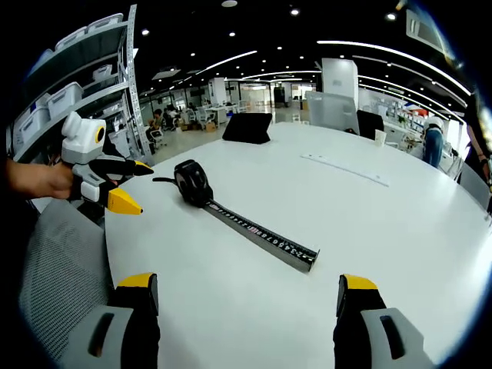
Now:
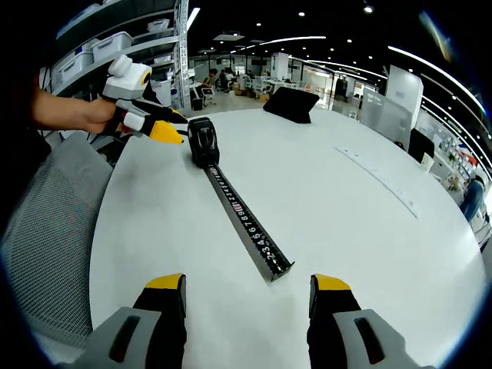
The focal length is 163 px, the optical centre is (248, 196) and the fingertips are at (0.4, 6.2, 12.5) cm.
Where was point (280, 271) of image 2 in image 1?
[312, 261]
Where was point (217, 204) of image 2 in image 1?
[231, 232]
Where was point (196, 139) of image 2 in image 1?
[189, 182]
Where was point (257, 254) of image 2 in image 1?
[289, 257]
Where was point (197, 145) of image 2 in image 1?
[192, 187]
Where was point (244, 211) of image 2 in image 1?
[261, 230]
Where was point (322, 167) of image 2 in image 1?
[299, 175]
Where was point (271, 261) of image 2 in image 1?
[302, 257]
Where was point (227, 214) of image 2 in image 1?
[247, 237]
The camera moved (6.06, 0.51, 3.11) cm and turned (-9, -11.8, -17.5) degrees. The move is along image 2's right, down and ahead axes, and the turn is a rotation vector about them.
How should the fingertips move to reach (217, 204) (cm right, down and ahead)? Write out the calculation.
Same point in image 1: (231, 232)
Lens distortion: small
With the camera's turn undone = (231, 232) rotated by (9, 11.8, 17.5) degrees = (258, 204)
Shift in x = 258 - 217 = 41 px
Pixels from centre = 258 - 248 = 10 px
Depth = (focal length × move right - pixels from centre × move ahead) / shift = (163 × 6.06 - 10 × 3.11) / 41 = (987.78 - 31.1) / 41 = 956.68 / 41 = 23.3 cm
Right of the camera = (x - centre x) × depth / focal length = (217 - 248) × 23.3 / 163 = -4.4 cm
Down from the camera = (y - centre y) × depth / focal length = (204 - 196) × 23.3 / 163 = 1.1 cm
From the fingertips = (right, down, depth) - fingertips = (-4.4, 1.1, 23.3) - (0.4, 6.2, 12.5) = (-4.8, -5.1, 10.8) cm
Between the fingers? no
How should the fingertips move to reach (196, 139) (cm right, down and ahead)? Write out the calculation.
Same point in image 1: (189, 182)
Lens distortion: small
With the camera's turn undone = (189, 182) rotated by (9, 11.8, 17.5) degrees = (234, 145)
Shift in x = 234 - 196 = 38 px
Pixels from centre = 234 - 248 = -14 px
Depth = (focal length × move right - pixels from centre × move ahead) / shift = (163 × 6.06 - (-14) × 3.11) / 38 = (987.78 - (-43.54)) / 38 = 1031.32 / 38 = 27.1 cm
Right of the camera ≈ -9.3 cm
Down from the camera ≈ -10.3 cm
From the fingertips = (right, down, depth) - fingertips = (-9.3, -10.3, 27.1) - (0.4, 6.2, 12.5) = (-9.7, -16.5, 14.6) cm
Between the fingers? no
